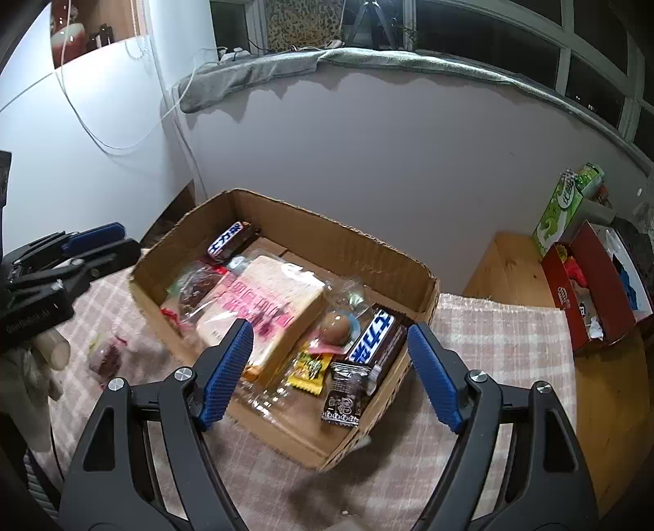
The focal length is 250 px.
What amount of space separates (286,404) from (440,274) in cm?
78.0

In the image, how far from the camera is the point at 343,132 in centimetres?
53.5

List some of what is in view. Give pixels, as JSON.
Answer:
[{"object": "small red snack", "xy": [106, 360]}]

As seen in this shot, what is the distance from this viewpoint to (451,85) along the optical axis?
1.284 feet

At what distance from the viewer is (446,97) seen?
415mm

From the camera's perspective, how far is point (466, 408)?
0.202ft

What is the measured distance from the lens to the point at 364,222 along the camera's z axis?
72.5 centimetres

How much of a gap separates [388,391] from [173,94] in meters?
0.79

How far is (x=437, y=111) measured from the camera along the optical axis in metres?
0.44

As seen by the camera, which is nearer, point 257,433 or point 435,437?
point 257,433

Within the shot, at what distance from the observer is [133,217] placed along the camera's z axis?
0.51 metres

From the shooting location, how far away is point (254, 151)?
61.6 cm

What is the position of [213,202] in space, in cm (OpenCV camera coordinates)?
(-13.6, -6.6, 27.3)

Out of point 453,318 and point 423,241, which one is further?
point 423,241

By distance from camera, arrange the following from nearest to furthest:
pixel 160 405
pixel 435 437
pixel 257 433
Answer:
pixel 160 405
pixel 257 433
pixel 435 437

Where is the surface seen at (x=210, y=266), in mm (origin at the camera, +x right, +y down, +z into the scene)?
(-128, 9, 254)

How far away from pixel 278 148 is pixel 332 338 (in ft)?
1.78

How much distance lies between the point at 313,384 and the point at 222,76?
2.137ft
